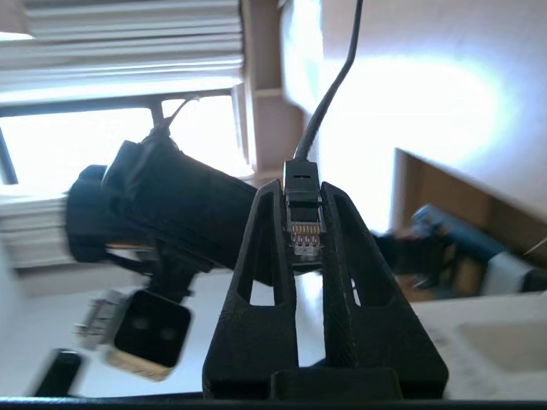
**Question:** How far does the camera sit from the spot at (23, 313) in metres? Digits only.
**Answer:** 2.52

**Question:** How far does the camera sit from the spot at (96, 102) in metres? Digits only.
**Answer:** 2.43

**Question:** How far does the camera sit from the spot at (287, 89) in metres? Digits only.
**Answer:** 2.33

